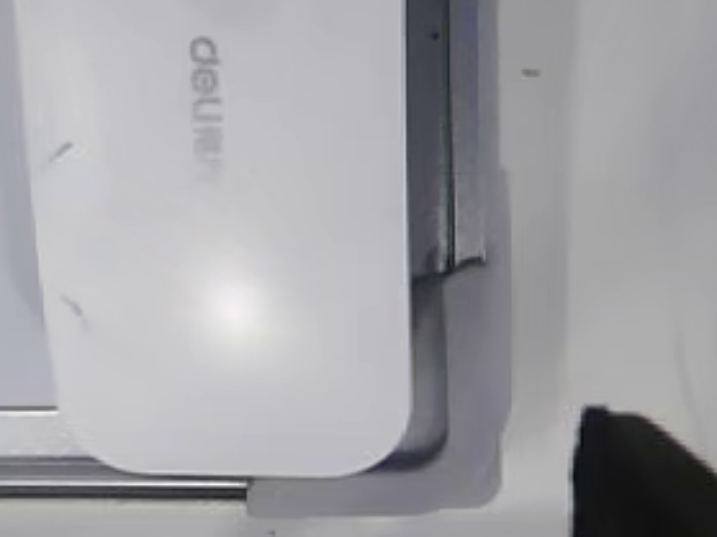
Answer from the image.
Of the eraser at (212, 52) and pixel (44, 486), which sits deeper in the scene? pixel (44, 486)
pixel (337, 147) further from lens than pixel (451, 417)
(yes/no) no
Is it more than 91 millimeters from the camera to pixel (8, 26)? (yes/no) yes
